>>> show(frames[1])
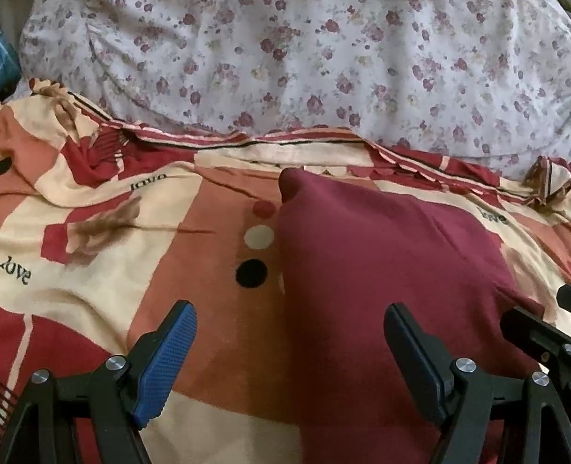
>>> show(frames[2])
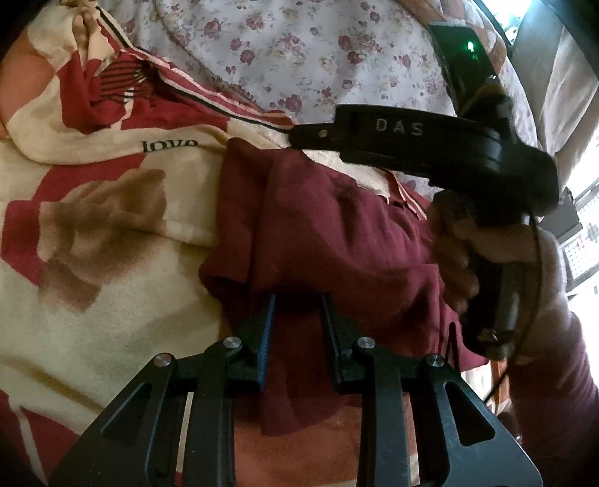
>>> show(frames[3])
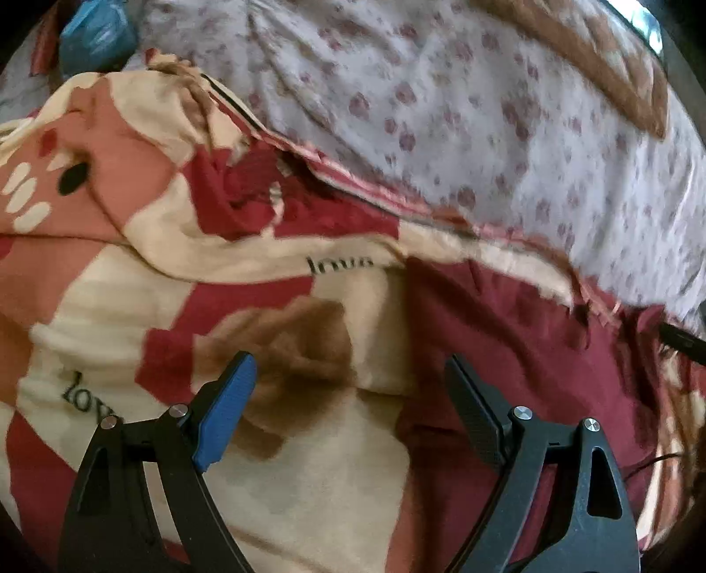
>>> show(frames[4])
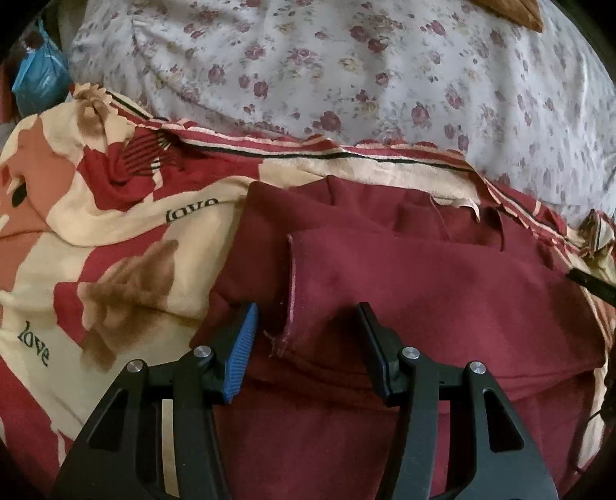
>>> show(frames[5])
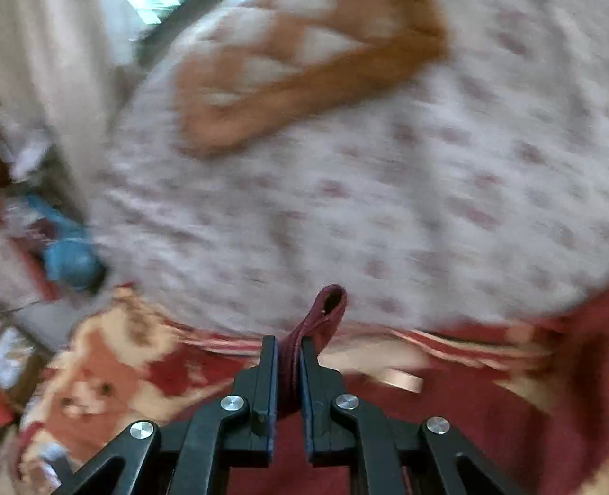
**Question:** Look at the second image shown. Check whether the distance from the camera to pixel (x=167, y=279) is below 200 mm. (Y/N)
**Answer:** Y

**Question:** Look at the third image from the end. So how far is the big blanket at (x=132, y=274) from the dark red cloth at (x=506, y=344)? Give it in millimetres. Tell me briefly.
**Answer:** It's about 272 mm.

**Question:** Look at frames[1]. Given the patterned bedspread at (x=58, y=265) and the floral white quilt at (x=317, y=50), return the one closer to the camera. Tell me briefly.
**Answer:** Going with the patterned bedspread.

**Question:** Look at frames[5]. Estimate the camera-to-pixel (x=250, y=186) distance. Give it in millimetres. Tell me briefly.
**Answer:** Estimated at 418 mm.

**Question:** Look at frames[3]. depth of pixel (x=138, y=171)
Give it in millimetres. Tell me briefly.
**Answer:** 146 mm or so.

